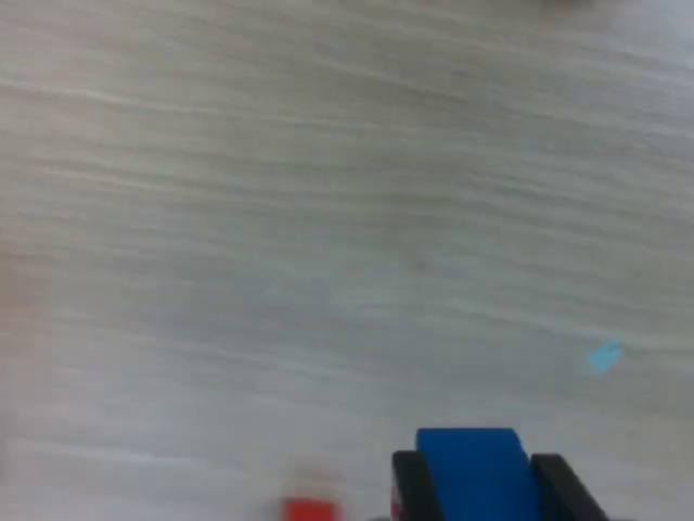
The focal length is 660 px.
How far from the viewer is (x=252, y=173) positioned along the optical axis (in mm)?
245

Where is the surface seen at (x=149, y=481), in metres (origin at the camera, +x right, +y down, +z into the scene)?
(-0.090, 0.100, 0.305)

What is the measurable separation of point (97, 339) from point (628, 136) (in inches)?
8.65

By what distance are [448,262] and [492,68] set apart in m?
0.07

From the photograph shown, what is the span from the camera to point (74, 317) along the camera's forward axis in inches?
10.67

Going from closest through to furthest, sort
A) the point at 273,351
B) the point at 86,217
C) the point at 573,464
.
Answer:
1. the point at 86,217
2. the point at 273,351
3. the point at 573,464

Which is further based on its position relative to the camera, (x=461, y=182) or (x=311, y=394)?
(x=311, y=394)

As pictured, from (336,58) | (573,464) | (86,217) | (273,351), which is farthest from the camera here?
(573,464)

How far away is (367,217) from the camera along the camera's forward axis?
0.825ft

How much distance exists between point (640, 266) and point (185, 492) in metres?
0.22

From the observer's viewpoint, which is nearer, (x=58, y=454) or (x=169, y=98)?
(x=169, y=98)

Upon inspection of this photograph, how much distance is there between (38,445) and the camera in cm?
29.8

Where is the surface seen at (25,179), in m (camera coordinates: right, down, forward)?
(-0.118, -0.031, 0.248)

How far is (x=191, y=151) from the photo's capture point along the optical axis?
0.794 feet

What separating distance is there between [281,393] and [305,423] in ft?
0.06

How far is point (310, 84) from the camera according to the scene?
0.759 ft

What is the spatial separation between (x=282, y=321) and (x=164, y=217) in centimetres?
6.2

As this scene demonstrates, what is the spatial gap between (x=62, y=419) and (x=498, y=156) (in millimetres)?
214

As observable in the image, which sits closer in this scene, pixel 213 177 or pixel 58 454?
pixel 213 177

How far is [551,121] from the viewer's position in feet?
0.77

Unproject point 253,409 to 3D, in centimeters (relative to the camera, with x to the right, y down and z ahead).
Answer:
(-4.0, 6.4, 28.8)

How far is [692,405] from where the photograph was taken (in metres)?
0.28

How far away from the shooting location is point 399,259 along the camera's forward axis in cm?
25.8
